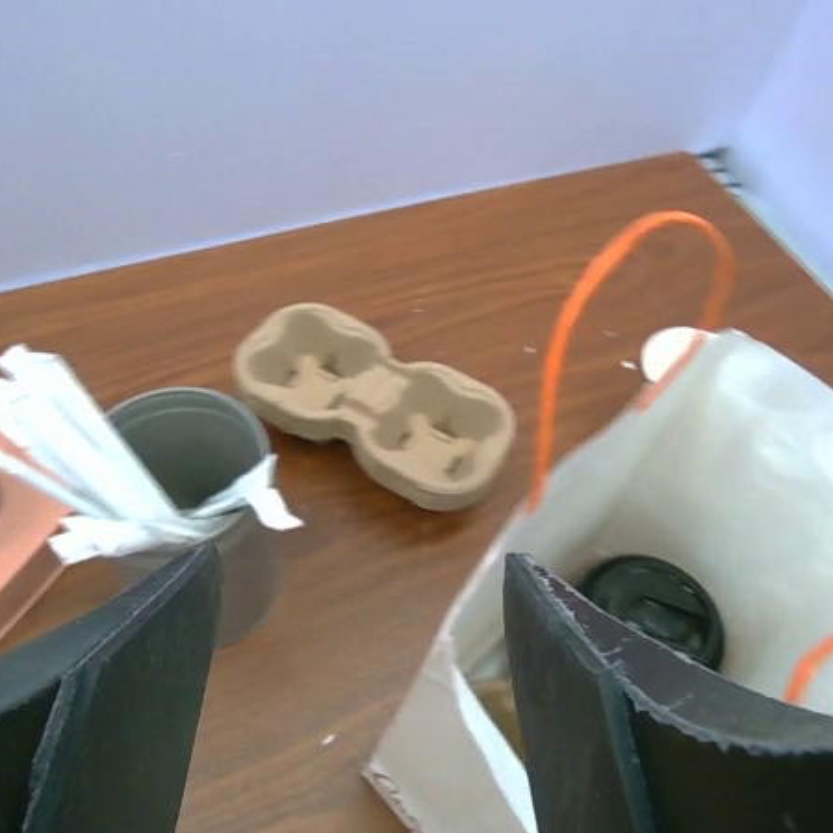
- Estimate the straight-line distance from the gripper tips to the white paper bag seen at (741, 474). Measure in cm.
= 28.1
